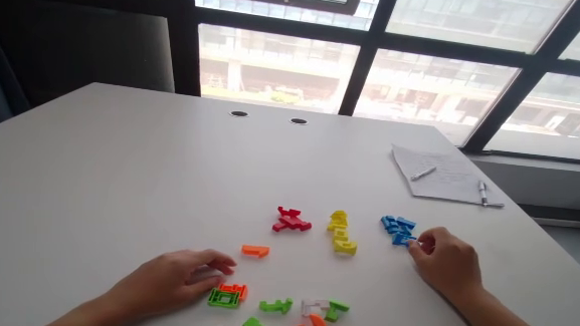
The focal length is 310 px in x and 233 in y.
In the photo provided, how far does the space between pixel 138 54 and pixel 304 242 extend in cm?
170.2

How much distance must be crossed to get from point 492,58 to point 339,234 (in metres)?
1.663

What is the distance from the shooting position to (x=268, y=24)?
152.5cm

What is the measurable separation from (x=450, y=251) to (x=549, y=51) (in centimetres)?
185.3

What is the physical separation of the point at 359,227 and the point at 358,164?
0.310 meters

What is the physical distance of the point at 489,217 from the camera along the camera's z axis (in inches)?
26.48

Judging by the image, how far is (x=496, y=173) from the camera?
1961 mm

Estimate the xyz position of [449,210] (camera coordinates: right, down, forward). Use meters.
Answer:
(0.348, 0.140, 0.676)

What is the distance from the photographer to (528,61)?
1.718m

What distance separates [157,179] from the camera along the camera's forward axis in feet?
2.097

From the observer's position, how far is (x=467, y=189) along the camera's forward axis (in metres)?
0.768

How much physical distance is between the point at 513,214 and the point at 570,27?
5.117ft

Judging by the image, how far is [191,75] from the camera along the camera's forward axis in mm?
1720

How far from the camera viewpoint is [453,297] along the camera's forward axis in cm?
37.6

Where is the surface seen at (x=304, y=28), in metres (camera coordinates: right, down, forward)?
(0.060, -0.733, 1.552)

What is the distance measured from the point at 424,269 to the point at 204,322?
1.064 ft

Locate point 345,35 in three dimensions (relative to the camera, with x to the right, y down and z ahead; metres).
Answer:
(0.235, -0.699, 1.552)

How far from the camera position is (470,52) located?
163.5cm
